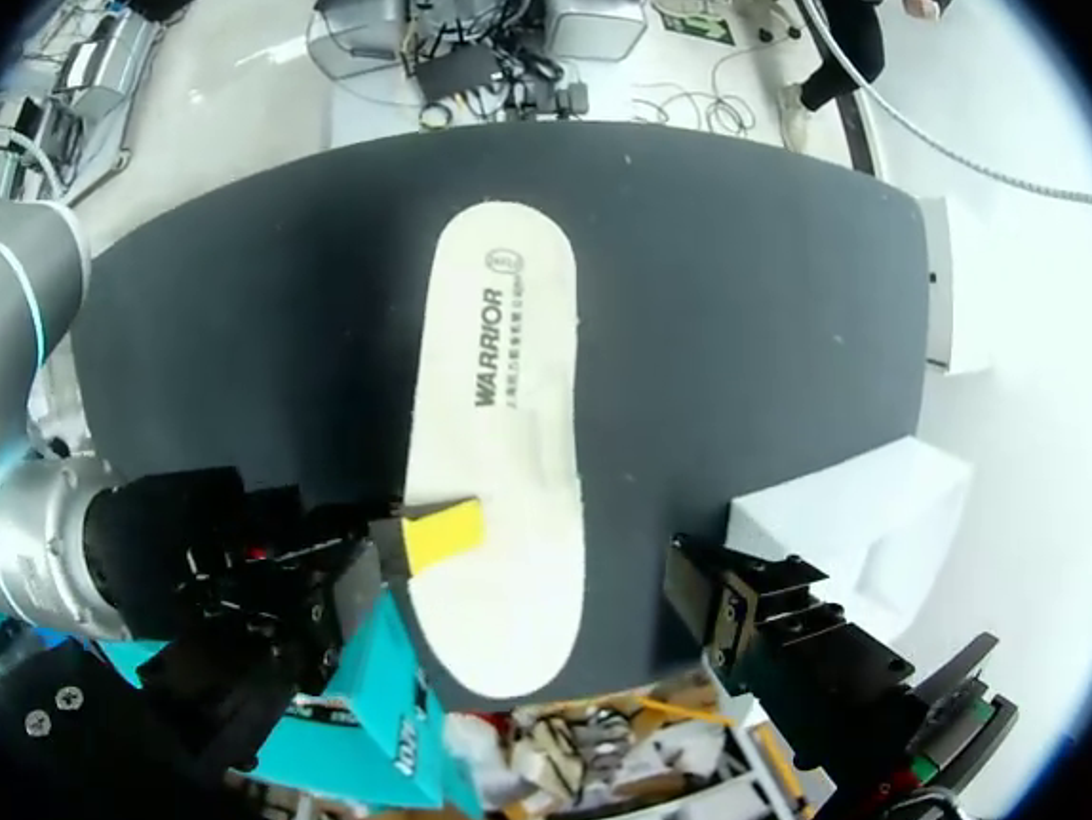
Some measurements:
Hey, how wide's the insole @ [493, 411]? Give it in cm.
7.1

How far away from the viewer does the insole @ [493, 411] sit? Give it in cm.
16.9

